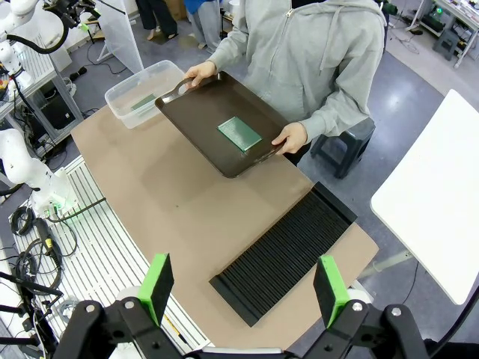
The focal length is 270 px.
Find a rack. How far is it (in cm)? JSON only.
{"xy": [284, 255], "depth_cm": 78.5}
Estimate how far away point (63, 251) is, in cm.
92.3
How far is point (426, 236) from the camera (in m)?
0.810
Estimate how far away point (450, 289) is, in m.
0.716
